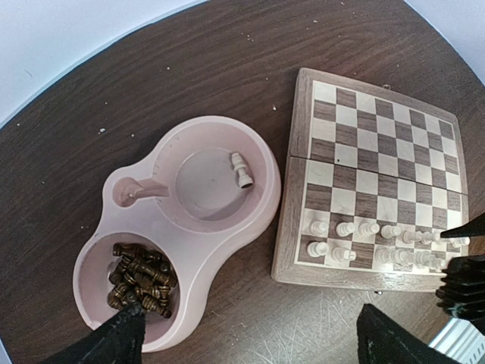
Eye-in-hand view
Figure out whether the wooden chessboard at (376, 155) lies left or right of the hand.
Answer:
right
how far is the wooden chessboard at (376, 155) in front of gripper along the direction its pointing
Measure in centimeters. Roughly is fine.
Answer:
23
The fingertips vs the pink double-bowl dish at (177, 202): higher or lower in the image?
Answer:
lower
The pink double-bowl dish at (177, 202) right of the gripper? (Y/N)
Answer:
N
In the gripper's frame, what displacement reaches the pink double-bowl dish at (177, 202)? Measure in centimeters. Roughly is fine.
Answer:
9 to the left, 5 down, 19 forward
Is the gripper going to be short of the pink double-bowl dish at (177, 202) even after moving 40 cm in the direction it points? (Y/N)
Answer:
N
